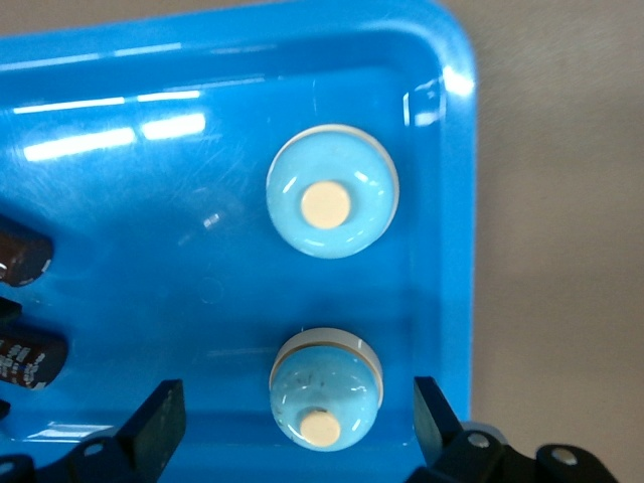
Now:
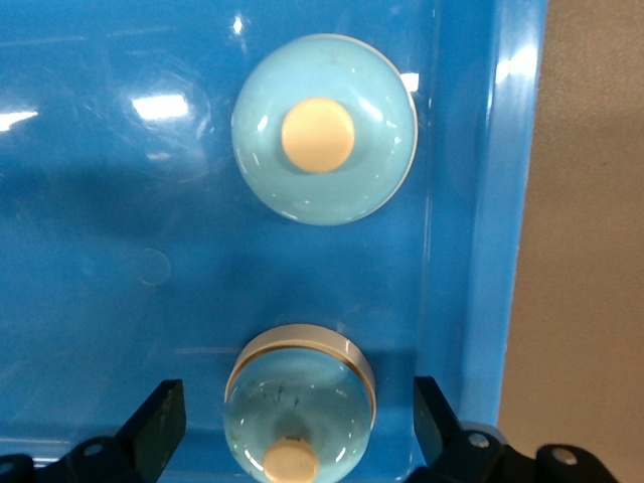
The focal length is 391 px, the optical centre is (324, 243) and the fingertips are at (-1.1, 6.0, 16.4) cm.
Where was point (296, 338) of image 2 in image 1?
[319, 338]
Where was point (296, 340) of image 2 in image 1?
[319, 340]
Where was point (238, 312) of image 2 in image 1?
[276, 320]
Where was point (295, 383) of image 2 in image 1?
[320, 371]
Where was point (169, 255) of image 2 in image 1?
[222, 281]
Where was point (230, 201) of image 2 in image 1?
[266, 240]
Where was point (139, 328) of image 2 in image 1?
[202, 336]
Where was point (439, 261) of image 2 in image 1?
[420, 275]
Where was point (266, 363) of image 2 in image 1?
[298, 358]
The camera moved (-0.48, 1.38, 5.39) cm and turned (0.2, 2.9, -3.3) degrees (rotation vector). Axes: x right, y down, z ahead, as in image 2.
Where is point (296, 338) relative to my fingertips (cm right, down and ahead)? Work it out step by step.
In image 1: (319, 338)
Lens distortion: small
Corrected for the turn = (319, 338) rotated by (-0.2, -2.9, 3.3) degrees = (294, 339)
Parallax in x = 294 - 296 = -2 px, too small to triangulate
Estimated depth ~ 15.8 cm
Right of the camera = (x - centre x) * depth / focal length = (296 - 324) * 15.8 / 391 = -1.1 cm
Down from the camera = (y - centre y) * depth / focal length = (338 - 243) * 15.8 / 391 = 3.8 cm
From the fingertips = (right, down, depth) - fingertips = (-1.1, 3.8, 15.8) - (-1.1, 6.0, 16.4) = (0.0, -2.2, -0.6) cm
Is that point where the fingertips would close? no
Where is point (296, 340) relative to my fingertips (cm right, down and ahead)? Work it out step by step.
In image 1: (319, 340)
Lens distortion: small
Corrected for the turn = (319, 340) rotated by (-0.2, -2.9, 3.3) degrees = (294, 341)
Parallax in x = 294 - 296 = -2 px, too small to triangulate
Estimated depth ~ 15.7 cm
Right of the camera = (x - centre x) * depth / focal length = (296 - 324) * 15.7 / 391 = -1.1 cm
Down from the camera = (y - centre y) * depth / focal length = (340 - 243) * 15.7 / 391 = 3.9 cm
From the fingertips = (right, down, depth) - fingertips = (-1.1, 3.9, 15.7) - (-1.1, 6.0, 16.4) = (0.0, -2.1, -0.7) cm
Is that point where the fingertips would close? no
